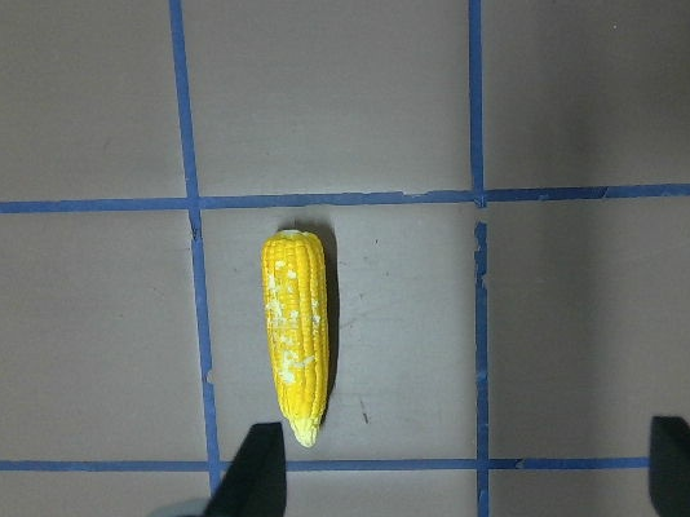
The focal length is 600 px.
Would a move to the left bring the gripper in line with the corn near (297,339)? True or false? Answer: true
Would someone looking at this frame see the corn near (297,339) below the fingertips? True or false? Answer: false
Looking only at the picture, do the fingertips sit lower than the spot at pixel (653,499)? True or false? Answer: false
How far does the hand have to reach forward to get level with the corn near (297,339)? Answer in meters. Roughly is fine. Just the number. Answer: 0.30
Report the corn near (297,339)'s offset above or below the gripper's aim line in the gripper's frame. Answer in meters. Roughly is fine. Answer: down: 0.07
